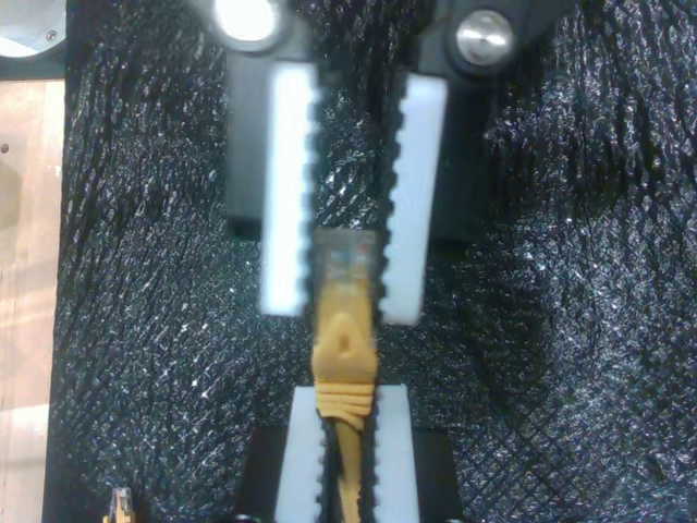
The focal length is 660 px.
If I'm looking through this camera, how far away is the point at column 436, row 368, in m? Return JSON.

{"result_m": 0.354}

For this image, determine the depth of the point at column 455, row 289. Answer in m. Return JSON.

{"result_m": 0.355}

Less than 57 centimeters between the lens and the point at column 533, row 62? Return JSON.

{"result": true}

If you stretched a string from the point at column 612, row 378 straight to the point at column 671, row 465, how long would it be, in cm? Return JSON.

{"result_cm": 4.9}

